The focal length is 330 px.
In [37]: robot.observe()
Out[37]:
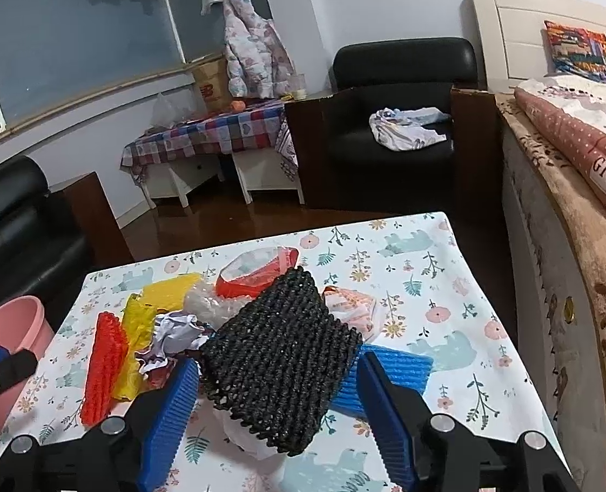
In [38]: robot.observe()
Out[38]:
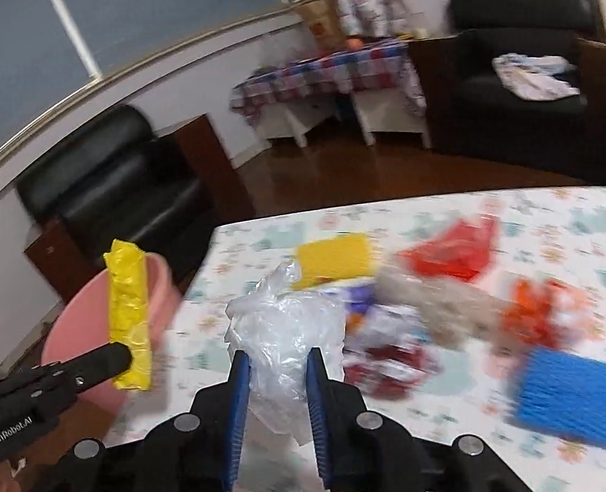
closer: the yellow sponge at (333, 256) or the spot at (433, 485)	spot at (433, 485)
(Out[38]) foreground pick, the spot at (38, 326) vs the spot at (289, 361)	spot at (289, 361)
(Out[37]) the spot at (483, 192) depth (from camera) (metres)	1.20
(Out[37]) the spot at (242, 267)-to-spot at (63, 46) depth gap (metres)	1.03
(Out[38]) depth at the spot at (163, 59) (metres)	1.66
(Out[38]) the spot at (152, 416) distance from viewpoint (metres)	0.25
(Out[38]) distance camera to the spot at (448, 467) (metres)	0.06
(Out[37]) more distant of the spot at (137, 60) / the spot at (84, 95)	spot at (137, 60)
